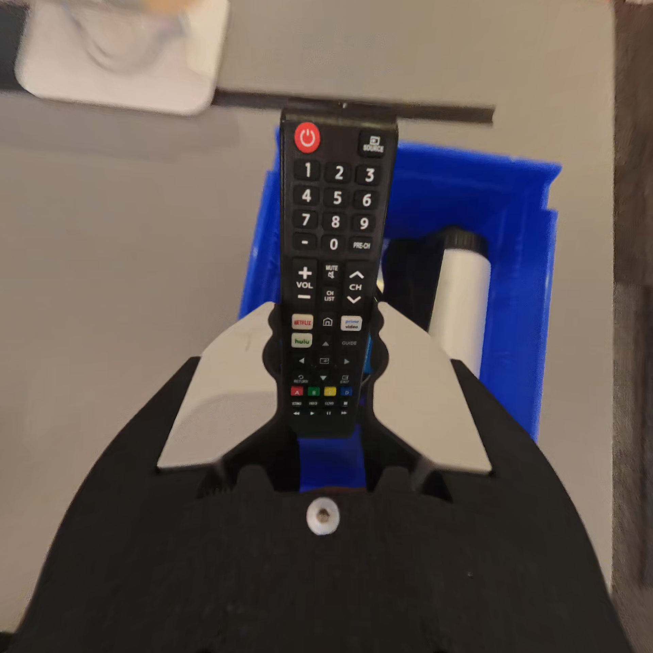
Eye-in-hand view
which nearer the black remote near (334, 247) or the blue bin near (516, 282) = The black remote
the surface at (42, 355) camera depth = 29 cm
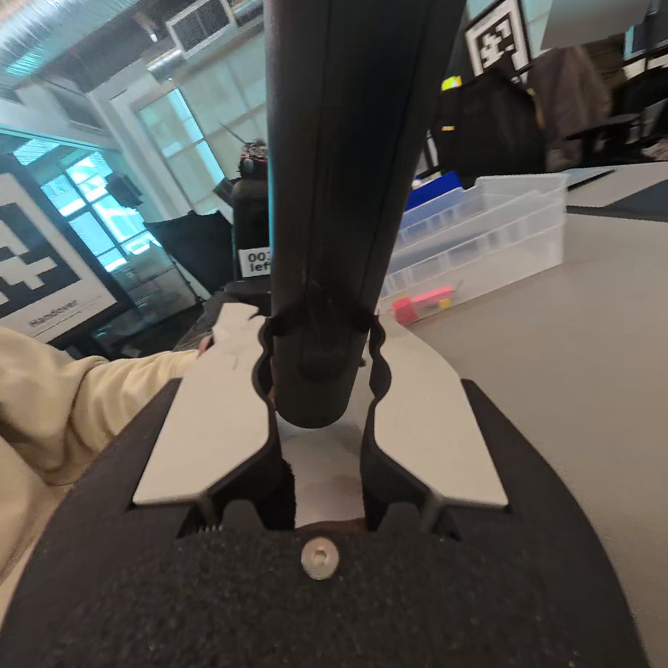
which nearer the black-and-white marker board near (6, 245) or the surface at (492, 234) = The surface at (492, 234)
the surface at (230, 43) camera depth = 414 cm
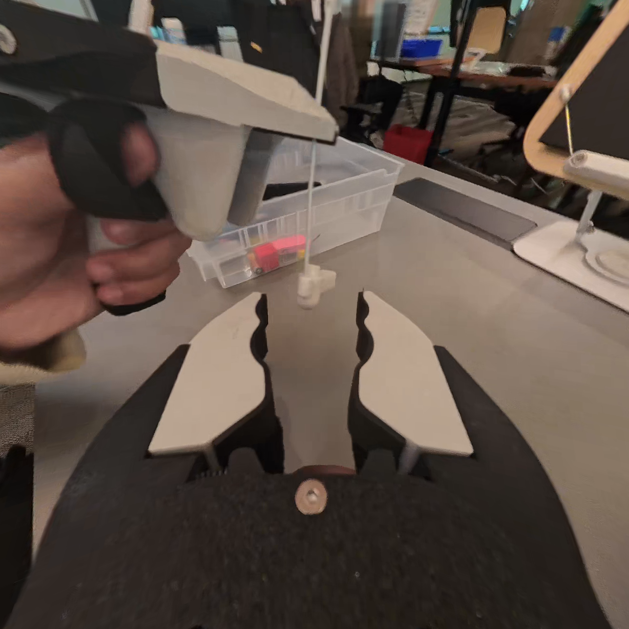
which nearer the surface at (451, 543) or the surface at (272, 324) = The surface at (451, 543)
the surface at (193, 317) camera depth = 31 cm
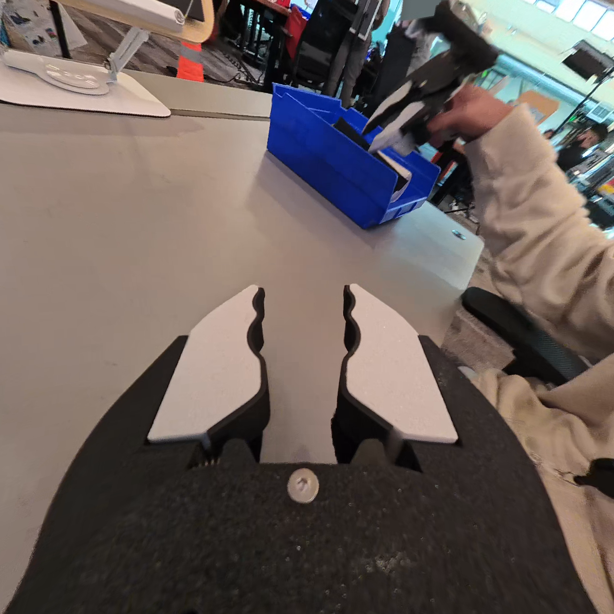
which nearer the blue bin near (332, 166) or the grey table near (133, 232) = The grey table
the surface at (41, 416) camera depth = 15 cm
